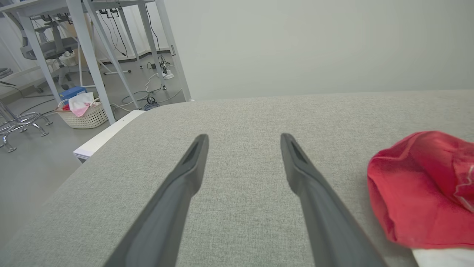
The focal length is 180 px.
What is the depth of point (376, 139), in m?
0.253
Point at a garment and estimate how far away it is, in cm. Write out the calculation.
Position in the image: (418, 185)
Edge pixels: (420, 132), (420, 247)
Apparent size = 247 - 132 = 115 px
Physical size ≈ 9.8 cm
Distance = focal length × physical size / apparent size = 180 × 9.8 / 115 = 15.3 cm
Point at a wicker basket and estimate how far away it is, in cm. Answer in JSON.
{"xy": [88, 120], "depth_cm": 117.6}
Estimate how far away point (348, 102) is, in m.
0.360
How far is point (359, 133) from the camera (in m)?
0.269
